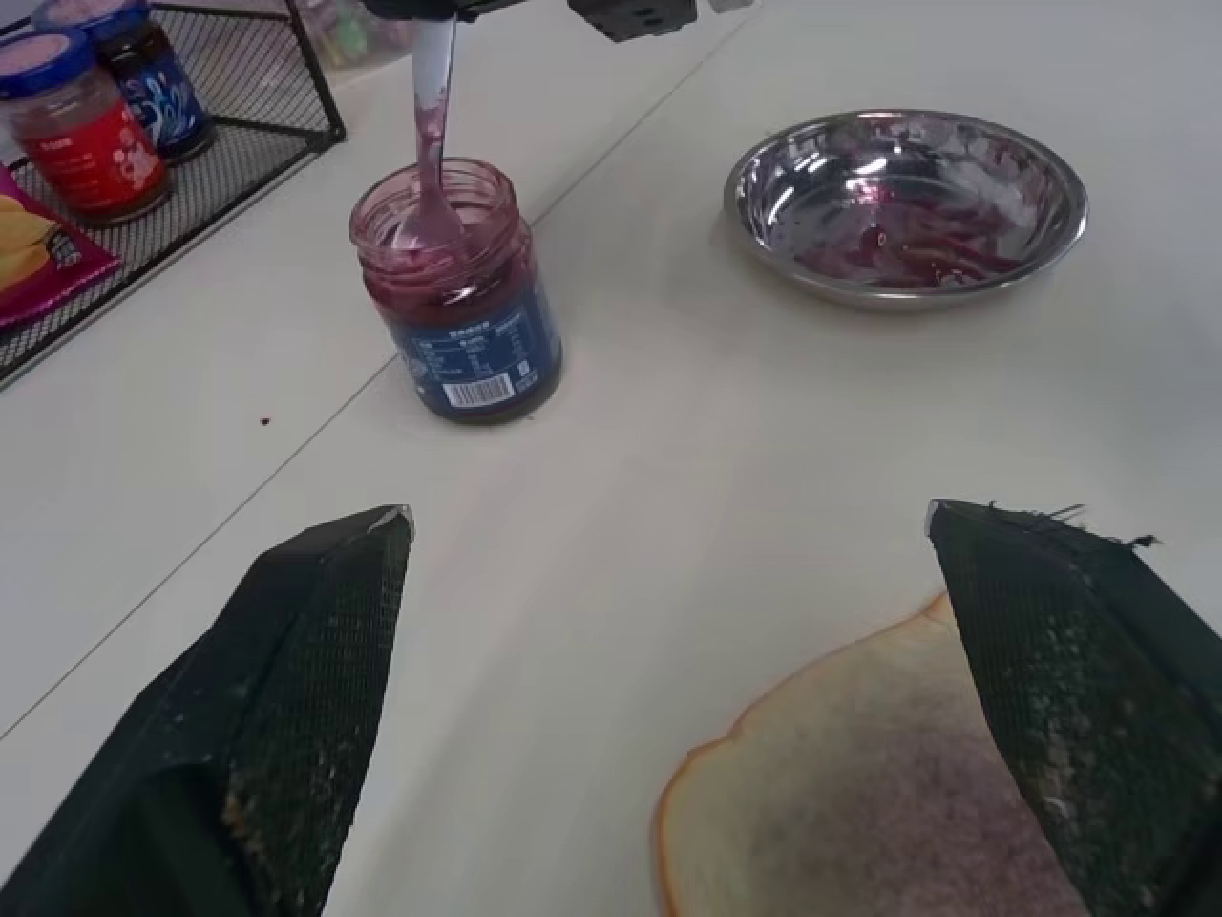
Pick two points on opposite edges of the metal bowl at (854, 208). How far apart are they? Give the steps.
Actual size ~ 13.7 cm
Endpoints: (724, 208), (1087, 208)
Size in the image = 1087 - 724 = 363 px
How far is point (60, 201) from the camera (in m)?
0.418
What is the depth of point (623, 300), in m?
0.318
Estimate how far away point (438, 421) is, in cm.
28.5
